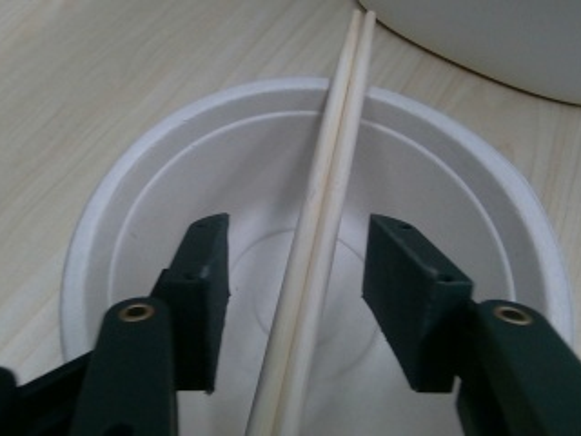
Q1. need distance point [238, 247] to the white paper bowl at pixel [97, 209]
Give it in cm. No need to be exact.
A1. My estimate is 6 cm.

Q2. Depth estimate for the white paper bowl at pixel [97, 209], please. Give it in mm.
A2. Close to 112 mm.

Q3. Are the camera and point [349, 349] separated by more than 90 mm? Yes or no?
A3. Yes.

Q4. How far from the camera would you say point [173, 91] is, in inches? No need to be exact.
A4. The depth is 8 in.

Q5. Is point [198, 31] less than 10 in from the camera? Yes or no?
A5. Yes.

